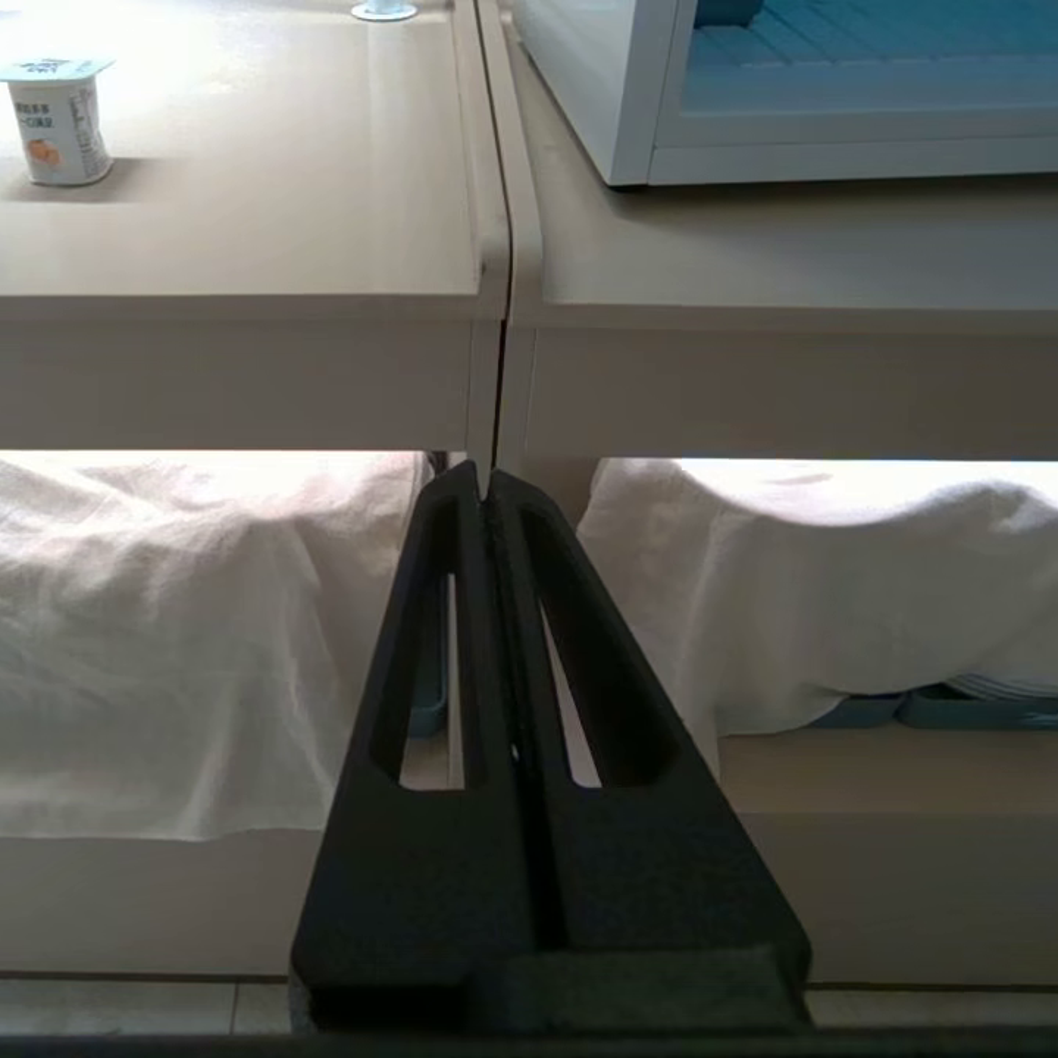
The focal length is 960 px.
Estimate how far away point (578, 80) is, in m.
0.576
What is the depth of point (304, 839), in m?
0.860
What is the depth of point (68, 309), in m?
0.477
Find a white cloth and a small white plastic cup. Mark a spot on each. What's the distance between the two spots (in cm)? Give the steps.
White cloth: at (30, 644), depth: about 80.4 cm
Small white plastic cup: at (50, 83), depth: about 52.4 cm
Difference across the image: about 36.0 cm
Depth difference = 80.4 - 52.4 = 28.0 cm
Distance = sqrt(difference across the image^2 + depth difference^2) = sqrt(36.0^2 + 28.0^2) = 45.6 cm
